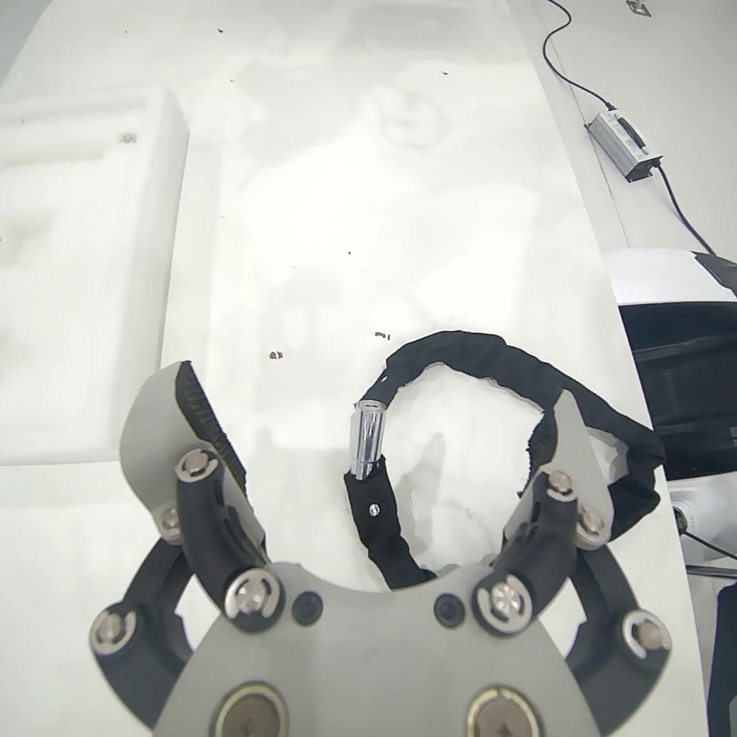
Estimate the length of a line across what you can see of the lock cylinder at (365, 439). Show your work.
Actual size ≈ 4.9 cm
Opposite edges: (360, 479), (371, 399)
Size in pixels = √((371 − 360)² + (479 − 399)²) = 81 px
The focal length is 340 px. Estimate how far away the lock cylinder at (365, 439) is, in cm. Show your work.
Depth = focal length × actual size / size in pixels = 340 × 4.9 / 81 = 20.6 cm
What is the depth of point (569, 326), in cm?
27.4
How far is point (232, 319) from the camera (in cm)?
25.0
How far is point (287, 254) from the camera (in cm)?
27.0
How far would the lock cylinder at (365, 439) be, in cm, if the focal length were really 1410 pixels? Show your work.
Depth = focal length × actual size / size in pixels = 1410 × 4.9 / 81 = 85.3 cm
